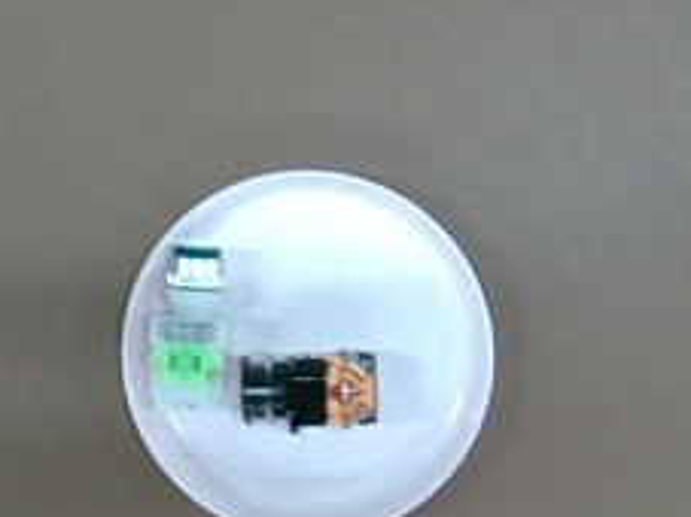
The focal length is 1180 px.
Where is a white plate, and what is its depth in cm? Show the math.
Position in the image: (339, 266)
Endpoints: (177, 224), (437, 484)
Size in the image = √((437 - 177)² + (484 - 224)²) = 368 px
Real size ≈ 18.4 cm
Distance = focal length · real size / size in the image = 1180 · 18.4 / 368 = 59.0 cm
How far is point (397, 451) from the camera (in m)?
0.600
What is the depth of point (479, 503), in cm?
60.5
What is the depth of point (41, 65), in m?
0.597
